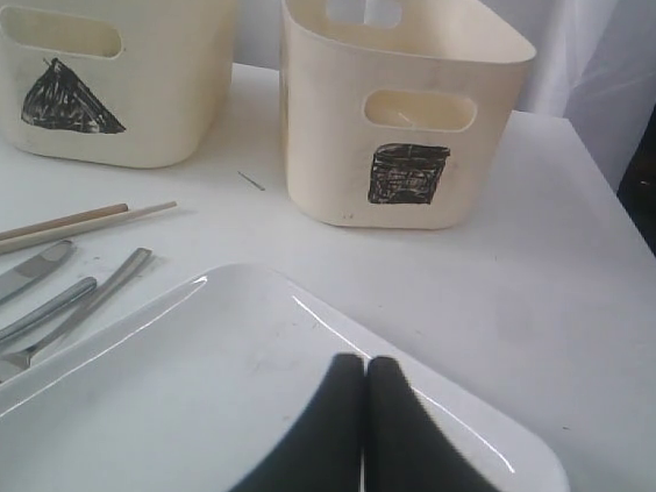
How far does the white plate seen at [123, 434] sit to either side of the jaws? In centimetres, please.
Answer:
11.0 centimeters left
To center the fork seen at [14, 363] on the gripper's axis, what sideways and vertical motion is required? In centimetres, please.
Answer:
17.3 centimeters left / 8.4 centimeters down
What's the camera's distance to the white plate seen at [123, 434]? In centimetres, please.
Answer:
about 26.7 centimeters
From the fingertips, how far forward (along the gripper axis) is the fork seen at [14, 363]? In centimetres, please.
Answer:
about 15.0 centimeters
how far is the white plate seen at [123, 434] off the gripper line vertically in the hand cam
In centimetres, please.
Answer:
10.3 centimeters down
